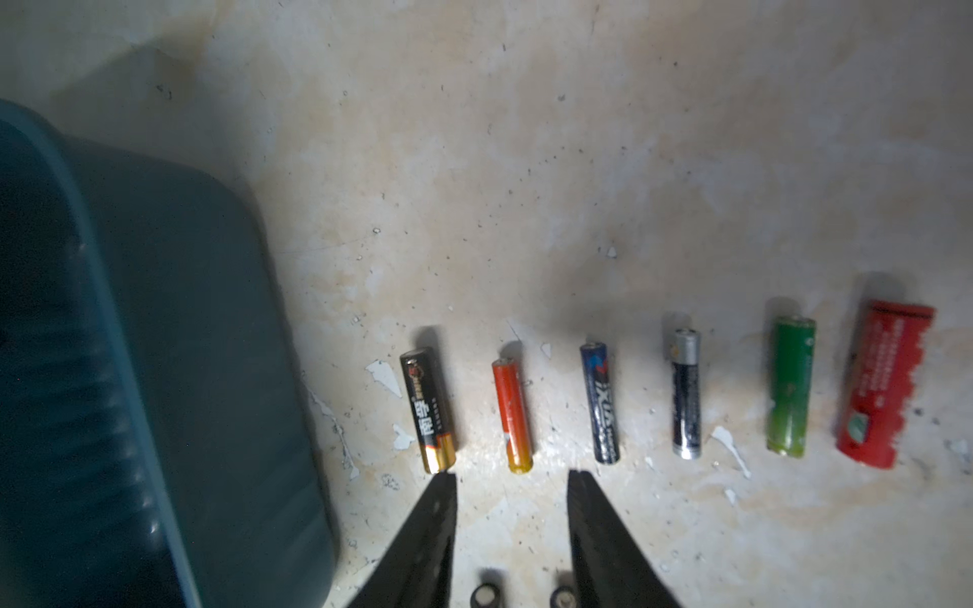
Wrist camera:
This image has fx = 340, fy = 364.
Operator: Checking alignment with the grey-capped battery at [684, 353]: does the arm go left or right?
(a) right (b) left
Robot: a
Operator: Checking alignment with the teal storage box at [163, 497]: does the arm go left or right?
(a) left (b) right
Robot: a
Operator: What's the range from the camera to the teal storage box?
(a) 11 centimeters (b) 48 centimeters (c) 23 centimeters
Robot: a
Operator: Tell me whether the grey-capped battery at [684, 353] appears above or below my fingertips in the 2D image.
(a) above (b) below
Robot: a
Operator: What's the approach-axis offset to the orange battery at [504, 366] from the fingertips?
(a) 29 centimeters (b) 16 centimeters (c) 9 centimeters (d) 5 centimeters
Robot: d
